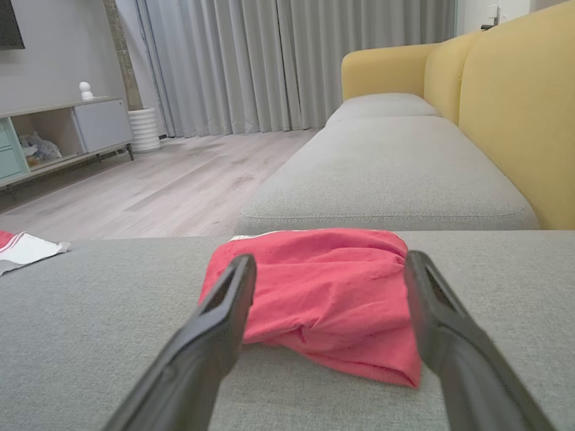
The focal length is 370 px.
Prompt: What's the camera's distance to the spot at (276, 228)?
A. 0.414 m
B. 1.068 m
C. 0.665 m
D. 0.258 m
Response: C. 0.665 m

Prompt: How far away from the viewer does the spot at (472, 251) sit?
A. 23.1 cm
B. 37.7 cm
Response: B. 37.7 cm

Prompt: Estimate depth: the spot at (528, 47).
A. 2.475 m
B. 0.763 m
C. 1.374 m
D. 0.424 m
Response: B. 0.763 m

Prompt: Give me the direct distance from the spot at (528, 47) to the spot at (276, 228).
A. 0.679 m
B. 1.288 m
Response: A. 0.679 m

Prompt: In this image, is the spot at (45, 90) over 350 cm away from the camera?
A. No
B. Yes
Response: A. No

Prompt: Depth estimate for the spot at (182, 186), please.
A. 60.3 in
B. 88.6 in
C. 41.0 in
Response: B. 88.6 in

